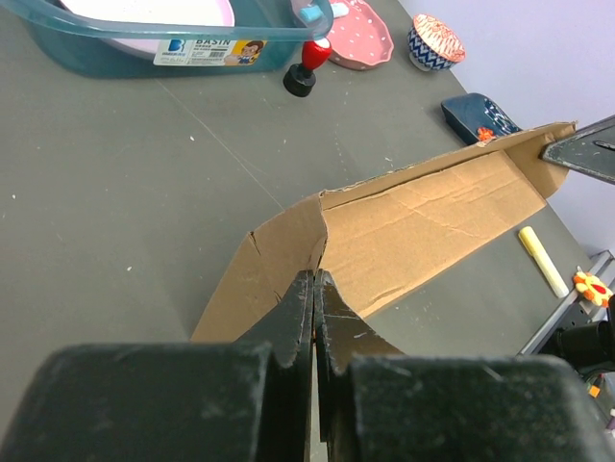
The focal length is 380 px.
Range to the spot at (140, 117)?
a. 38.5 centimetres
b. 82.5 centimetres
=> a
Say how far the spot at (280, 347) is from the spot at (392, 273).
a. 27.4 centimetres
b. 6.8 centimetres
c. 13.6 centimetres
=> c
Any idea how far the spot at (231, 23) is from the spot at (475, 443)?
a. 24.8 centimetres
b. 114.1 centimetres
c. 53.2 centimetres
=> c
is the camera less than 20 centimetres away from the spot at (231, 23)
a. Yes
b. No
=> b
Camera-wise, the spot at (475, 443) or the spot at (269, 207), which is closer?
a. the spot at (269, 207)
b. the spot at (475, 443)
=> b
Going by depth from the camera, is the spot at (489, 99) the nearer one relative to the spot at (280, 347)?
a. No
b. Yes
=> a
Tell me if the spot at (392, 273) is nearer to the camera than 9 centimetres.
a. No
b. Yes
=> a
What's the spatial distance between the spot at (140, 117) and the spot at (269, 207)?
a. 16.1 centimetres
b. 29.9 centimetres
c. 8.7 centimetres
=> a
